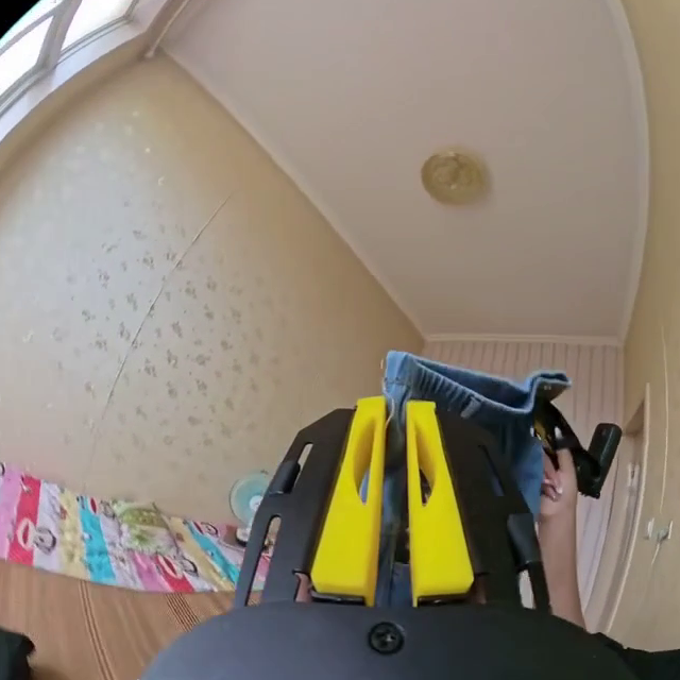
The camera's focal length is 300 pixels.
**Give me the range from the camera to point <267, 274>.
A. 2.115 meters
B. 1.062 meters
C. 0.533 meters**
A. 2.115 meters

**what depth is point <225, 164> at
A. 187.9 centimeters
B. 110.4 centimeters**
A. 187.9 centimeters

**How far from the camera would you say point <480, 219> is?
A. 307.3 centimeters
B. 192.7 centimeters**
B. 192.7 centimeters

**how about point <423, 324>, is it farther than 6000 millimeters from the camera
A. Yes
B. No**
B. No

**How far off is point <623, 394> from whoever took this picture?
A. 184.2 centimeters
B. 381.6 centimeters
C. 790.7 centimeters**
A. 184.2 centimeters

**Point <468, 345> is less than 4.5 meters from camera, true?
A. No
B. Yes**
B. Yes

